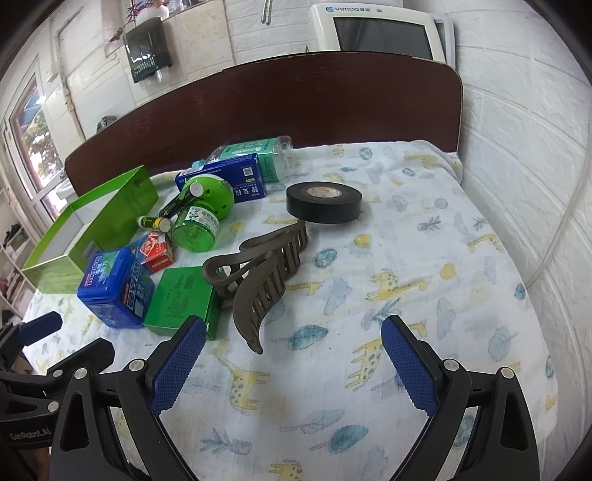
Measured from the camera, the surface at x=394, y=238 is 8 in away.
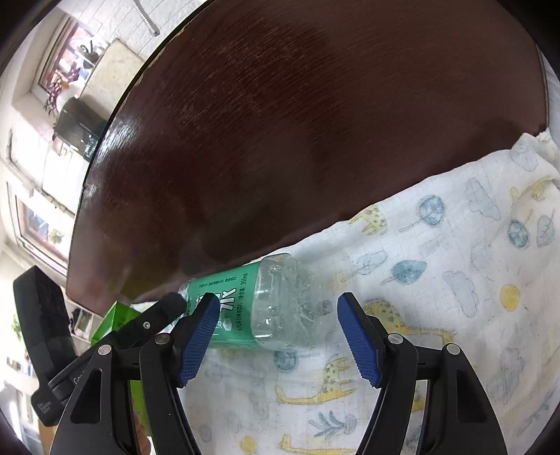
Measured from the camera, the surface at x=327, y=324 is 5 in away.
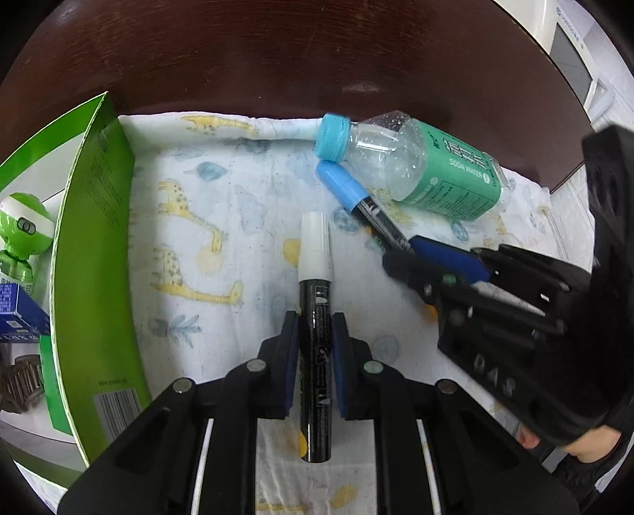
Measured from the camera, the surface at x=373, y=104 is 6 in away.
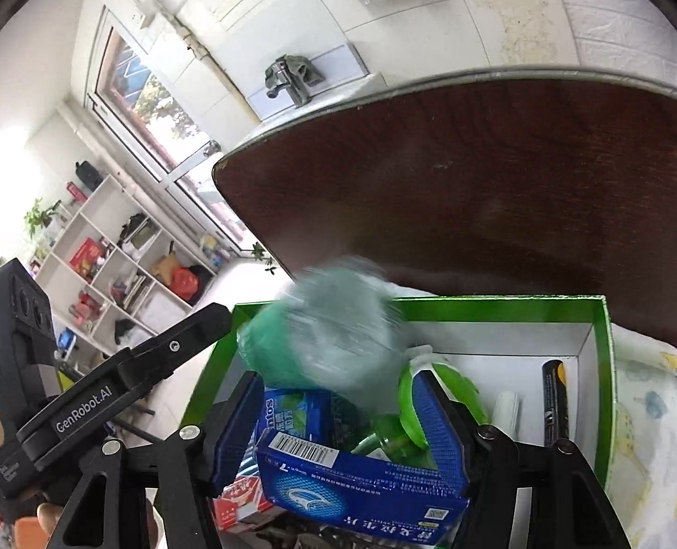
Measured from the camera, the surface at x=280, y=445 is 5 in away.
